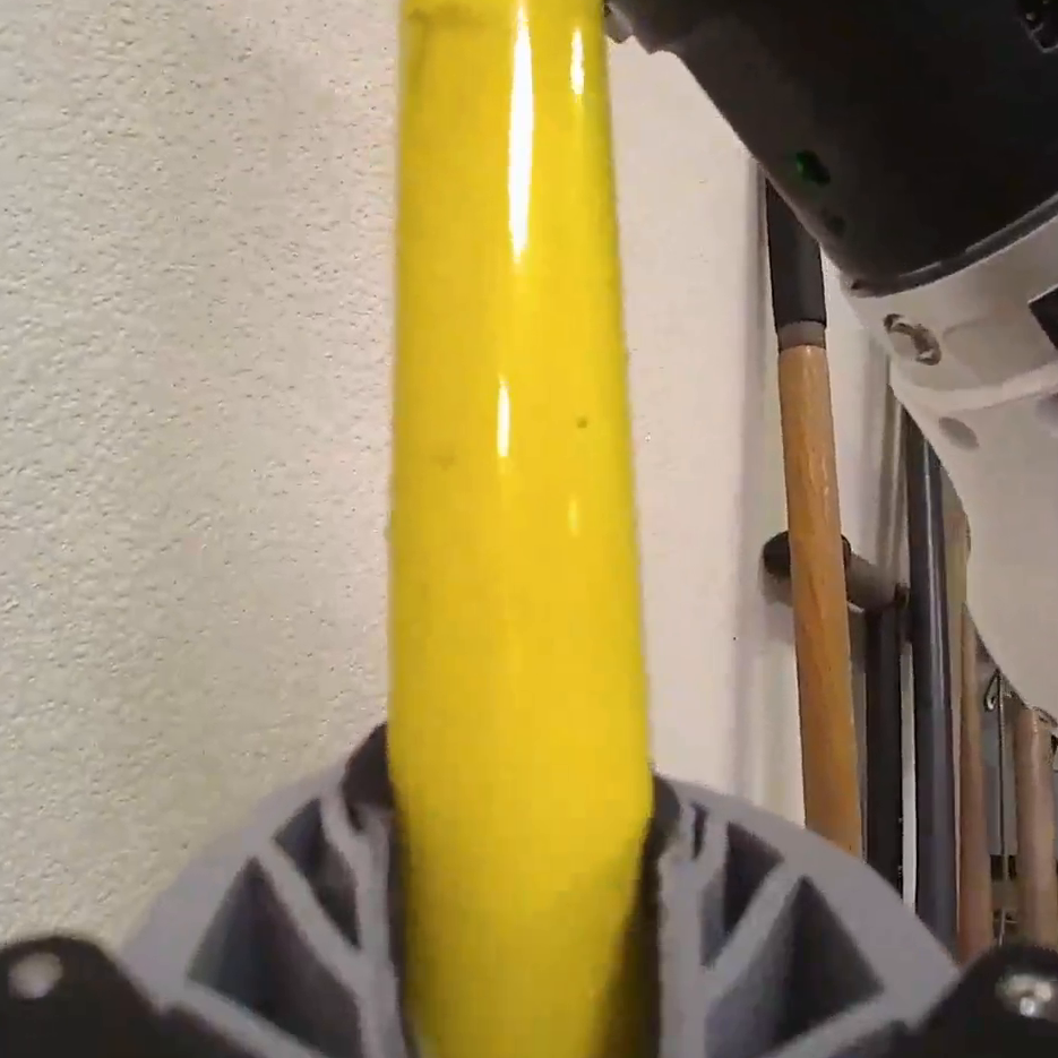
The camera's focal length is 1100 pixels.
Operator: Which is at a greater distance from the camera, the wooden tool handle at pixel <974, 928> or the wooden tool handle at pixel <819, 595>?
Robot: When the wooden tool handle at pixel <974, 928> and the wooden tool handle at pixel <819, 595> are compared by camera distance, the farther is the wooden tool handle at pixel <974, 928>.
